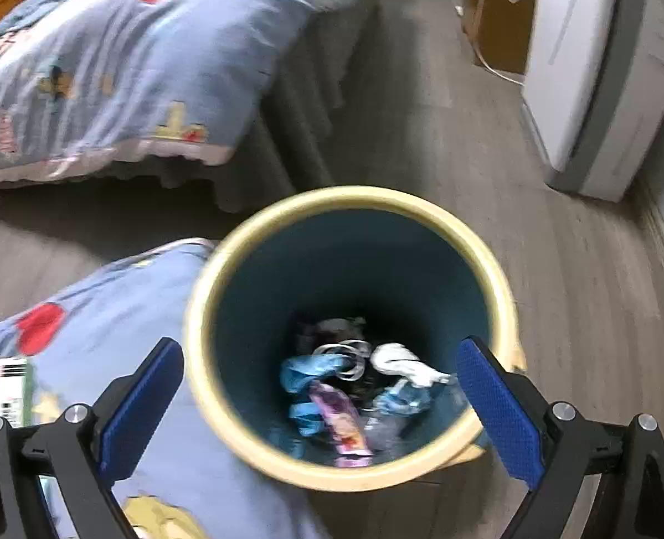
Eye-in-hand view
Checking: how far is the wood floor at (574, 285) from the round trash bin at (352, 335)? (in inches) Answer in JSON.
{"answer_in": 17.1}
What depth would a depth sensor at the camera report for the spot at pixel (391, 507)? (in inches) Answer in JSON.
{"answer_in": 14.6}
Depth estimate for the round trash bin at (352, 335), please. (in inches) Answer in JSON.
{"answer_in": 17.0}
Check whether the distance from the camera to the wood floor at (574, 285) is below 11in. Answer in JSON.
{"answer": false}
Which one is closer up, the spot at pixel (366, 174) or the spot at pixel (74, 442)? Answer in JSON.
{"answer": "spot at pixel (74, 442)"}
